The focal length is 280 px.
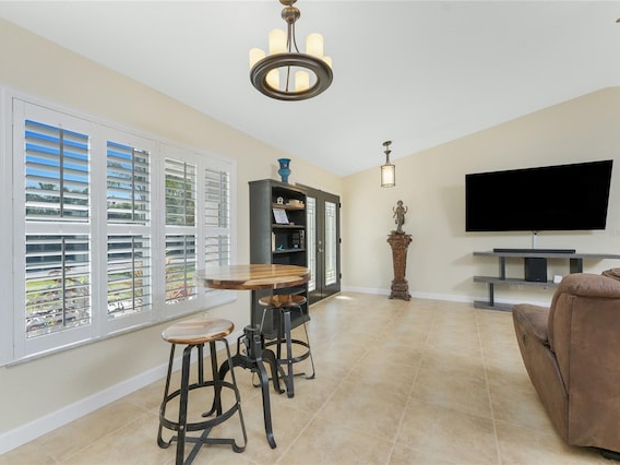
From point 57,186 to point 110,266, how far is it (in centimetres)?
63

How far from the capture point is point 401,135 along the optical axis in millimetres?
4341

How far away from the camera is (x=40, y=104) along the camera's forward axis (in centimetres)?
166

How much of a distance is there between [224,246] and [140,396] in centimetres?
147

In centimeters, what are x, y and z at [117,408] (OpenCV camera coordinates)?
(-135, 123, 192)

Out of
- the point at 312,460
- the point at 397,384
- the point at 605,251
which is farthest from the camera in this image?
the point at 605,251

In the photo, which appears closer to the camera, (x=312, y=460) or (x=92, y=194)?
(x=312, y=460)

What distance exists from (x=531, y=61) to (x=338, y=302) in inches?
158

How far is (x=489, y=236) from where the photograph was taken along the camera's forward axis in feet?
15.7

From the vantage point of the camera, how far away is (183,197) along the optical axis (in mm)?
2544

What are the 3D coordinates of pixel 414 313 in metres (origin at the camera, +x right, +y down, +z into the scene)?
(1.56, 1.22, 4.29)

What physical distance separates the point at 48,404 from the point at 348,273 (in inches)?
196

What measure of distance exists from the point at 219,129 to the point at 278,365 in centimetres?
240

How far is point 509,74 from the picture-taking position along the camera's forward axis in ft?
10.2

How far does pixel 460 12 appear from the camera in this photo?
2.10m

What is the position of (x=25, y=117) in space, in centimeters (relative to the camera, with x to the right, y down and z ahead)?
(-168, -68, 159)

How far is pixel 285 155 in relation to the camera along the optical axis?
4.16m

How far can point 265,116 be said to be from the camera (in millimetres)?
3056

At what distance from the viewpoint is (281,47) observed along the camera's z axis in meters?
1.45

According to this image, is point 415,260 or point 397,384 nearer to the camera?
point 397,384

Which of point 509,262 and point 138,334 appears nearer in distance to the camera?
point 138,334

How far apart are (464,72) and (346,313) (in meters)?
3.33

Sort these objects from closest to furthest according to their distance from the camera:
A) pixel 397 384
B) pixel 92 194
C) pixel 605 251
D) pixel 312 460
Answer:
pixel 312 460 → pixel 92 194 → pixel 397 384 → pixel 605 251
